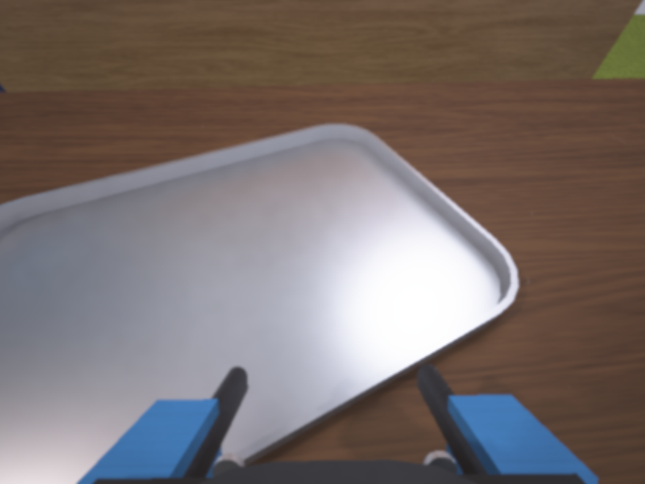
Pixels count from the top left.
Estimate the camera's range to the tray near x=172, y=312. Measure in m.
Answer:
It's 0.172 metres away.
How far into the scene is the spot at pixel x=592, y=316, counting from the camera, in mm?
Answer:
Close to 176 millimetres.
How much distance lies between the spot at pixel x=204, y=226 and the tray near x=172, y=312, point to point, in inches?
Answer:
Looks like 2.8 inches.
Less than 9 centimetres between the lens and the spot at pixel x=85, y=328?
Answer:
no
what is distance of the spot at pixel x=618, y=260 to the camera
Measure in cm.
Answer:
20.4 centimetres.
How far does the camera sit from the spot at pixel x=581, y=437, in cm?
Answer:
13.3 centimetres from the camera.
